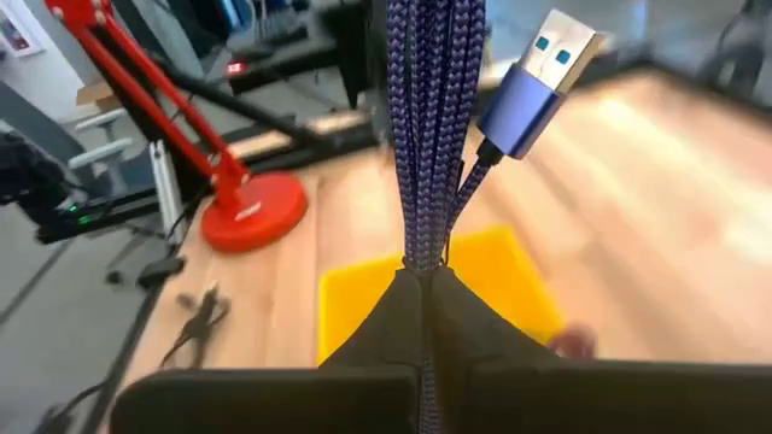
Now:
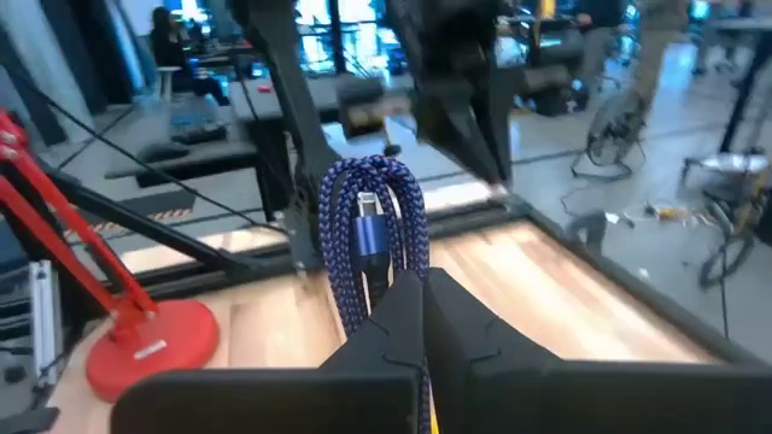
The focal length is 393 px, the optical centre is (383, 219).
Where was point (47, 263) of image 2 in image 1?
[160, 142]
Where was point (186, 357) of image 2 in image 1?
[279, 218]
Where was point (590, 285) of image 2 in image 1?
[732, 127]
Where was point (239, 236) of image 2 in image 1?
[325, 117]
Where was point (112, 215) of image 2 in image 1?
[203, 93]
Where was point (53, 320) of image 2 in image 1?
[172, 191]
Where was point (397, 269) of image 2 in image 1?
moved
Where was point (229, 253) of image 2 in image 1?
[316, 129]
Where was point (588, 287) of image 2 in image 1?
[728, 130]
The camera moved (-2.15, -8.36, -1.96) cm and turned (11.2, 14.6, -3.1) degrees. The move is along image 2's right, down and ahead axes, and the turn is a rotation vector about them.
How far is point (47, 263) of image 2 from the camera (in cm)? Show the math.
In image 1: (160, 142)
Lens distortion: small
With the camera's turn undone = (160, 142) rotated by (-11.2, -14.6, 3.1) degrees = (13, 195)
Disparity in y = 195 - 263 = -68 px
Pixels from centre = 195 - 219 = -24 px
Depth = (focal length * move down - pixels from centre * move ahead) / disparity = (393 * (-8.36) - (-24) * (-1.96)) / (-68) = (-3285.48 - 47.04) / (-68) = -3332.52 / (-68) = 49.0 cm
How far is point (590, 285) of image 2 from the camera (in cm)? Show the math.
In image 1: (732, 127)
Lens distortion: small
With the camera's turn undone = (732, 127) rotated by (-11.2, -14.6, 3.1) degrees = (580, 227)
Disparity in y = 227 - 285 = -58 px
Pixels from centre = 227 - 219 = 8 px
Depth = (focal length * move down - pixels from centre * move ahead) / disparity = (393 * (-8.36) - 8 * (-1.96)) / (-58) = (-3285.48 - (-15.68)) / (-58) = -3269.8 / (-58) = 56.4 cm
